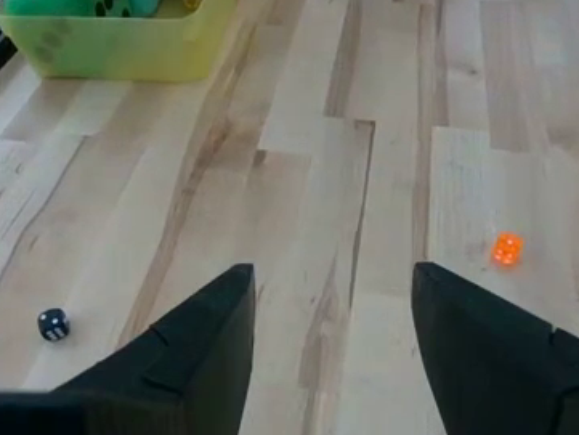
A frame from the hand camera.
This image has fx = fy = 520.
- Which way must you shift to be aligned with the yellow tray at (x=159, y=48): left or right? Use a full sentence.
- In the photo, the yellow tray at (x=159, y=48) is found to the left of the gripper.
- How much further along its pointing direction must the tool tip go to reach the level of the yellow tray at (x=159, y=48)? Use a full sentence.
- Depth-wise, along the approach, the yellow tray at (x=159, y=48) lies in front of the fingers by 35.3 cm.
